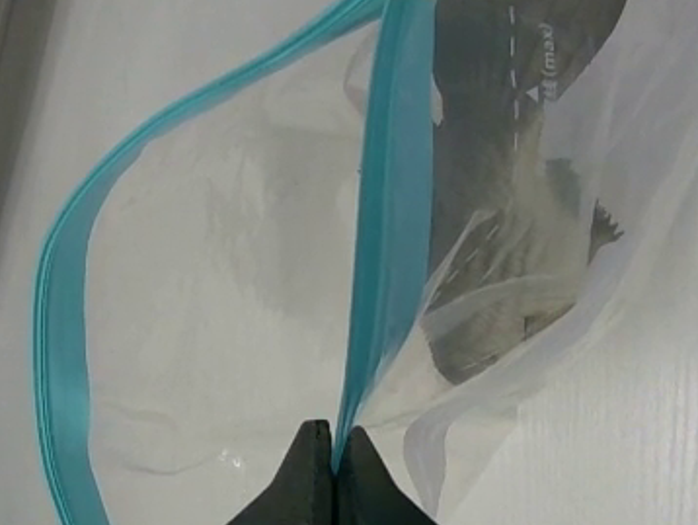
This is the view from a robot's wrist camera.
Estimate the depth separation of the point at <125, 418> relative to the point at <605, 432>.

84 mm

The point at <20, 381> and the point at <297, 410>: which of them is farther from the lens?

the point at <20, 381>

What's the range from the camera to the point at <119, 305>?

371 mm

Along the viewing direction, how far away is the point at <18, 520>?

445 mm

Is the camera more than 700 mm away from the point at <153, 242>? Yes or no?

no

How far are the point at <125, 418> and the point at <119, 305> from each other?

59 mm

